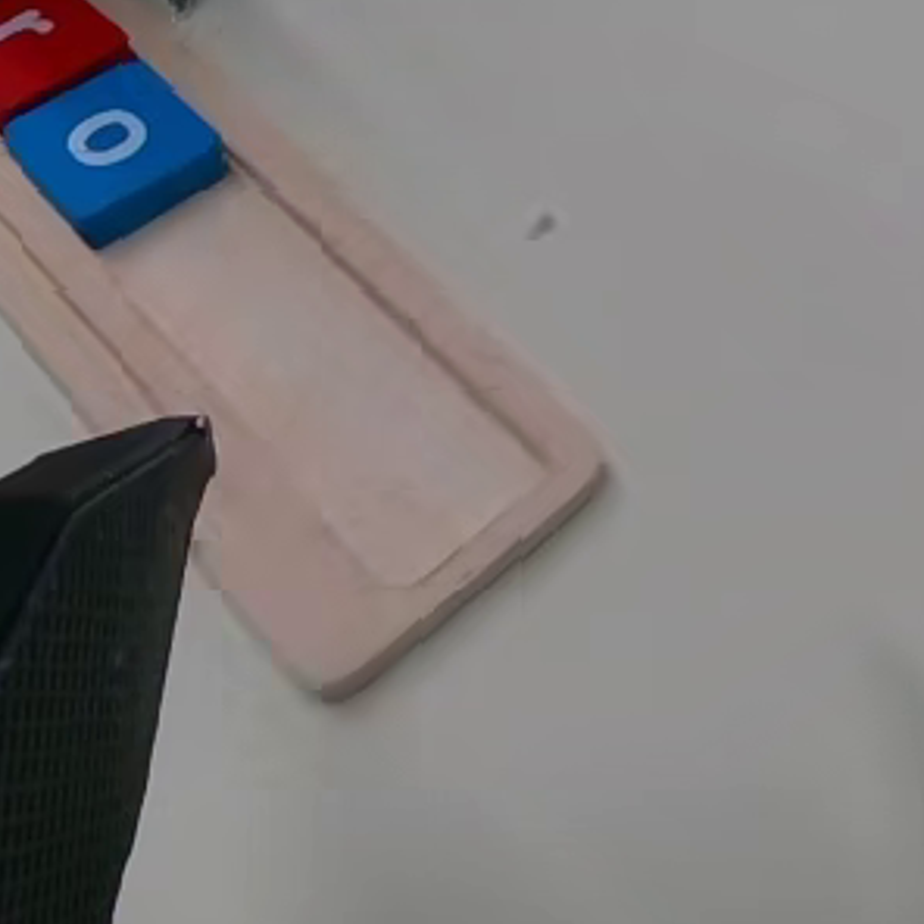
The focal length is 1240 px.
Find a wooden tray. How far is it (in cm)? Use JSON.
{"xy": [401, 457], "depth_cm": 19.9}
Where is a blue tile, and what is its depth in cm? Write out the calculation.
Position in the image: (117, 151)
Opposite edges: (44, 194), (188, 106)
Size in pixels = √((188 − 44)² + (194 − 106)²) = 169 px
True size ≈ 3.1 cm
Depth = focal length × true size ÷ size in pixels = 1240 × 3.1 ÷ 169 = 22.7 cm
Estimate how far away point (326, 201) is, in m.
0.226
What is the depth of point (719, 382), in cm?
20.3
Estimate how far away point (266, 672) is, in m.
0.174
